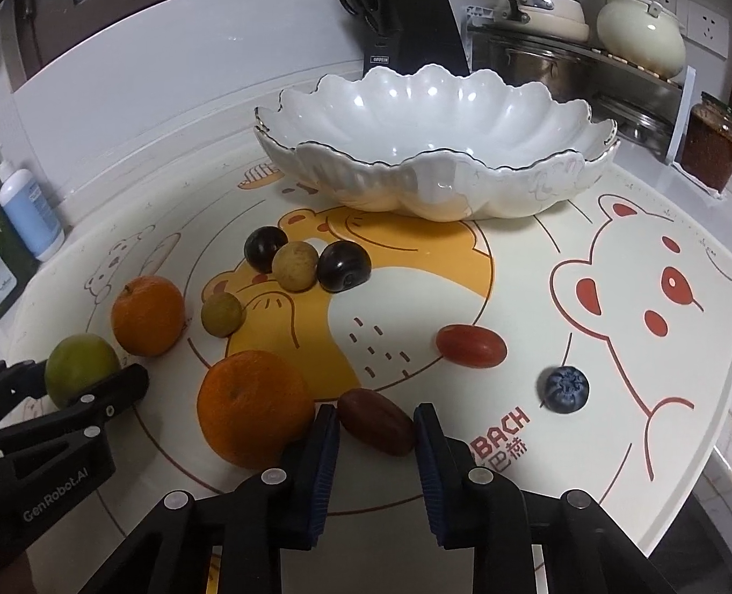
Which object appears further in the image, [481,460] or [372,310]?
[372,310]

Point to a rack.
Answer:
[558,38]

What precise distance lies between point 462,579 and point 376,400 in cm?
7.7

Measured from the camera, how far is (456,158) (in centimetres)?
12.7

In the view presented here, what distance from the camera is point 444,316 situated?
0.526 feet

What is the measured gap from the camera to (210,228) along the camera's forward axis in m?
0.24

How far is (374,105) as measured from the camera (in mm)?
318

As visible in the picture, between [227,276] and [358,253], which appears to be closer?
[358,253]

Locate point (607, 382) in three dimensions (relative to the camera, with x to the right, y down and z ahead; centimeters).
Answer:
(11.5, 3.8, 12.4)

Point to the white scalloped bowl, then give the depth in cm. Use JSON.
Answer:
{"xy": [558, 171], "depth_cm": 13.4}

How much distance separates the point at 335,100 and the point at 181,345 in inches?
10.94

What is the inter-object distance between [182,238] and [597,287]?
11.88 inches

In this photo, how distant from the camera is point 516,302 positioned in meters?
0.16

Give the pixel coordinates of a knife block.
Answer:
(408, 22)

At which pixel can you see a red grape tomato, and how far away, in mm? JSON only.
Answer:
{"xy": [472, 346], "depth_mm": 132}

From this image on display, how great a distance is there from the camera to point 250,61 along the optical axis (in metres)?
0.37

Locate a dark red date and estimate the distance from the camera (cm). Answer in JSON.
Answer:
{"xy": [377, 422], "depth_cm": 11.1}

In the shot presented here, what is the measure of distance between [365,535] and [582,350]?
0.428 ft

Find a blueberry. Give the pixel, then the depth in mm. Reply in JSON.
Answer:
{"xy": [564, 382], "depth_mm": 115}

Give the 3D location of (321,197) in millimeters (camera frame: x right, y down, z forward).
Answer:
(-35, -78, 249)

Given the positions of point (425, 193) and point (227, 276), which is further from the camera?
point (227, 276)

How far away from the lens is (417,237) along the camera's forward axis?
204 mm

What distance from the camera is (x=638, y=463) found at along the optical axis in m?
0.09
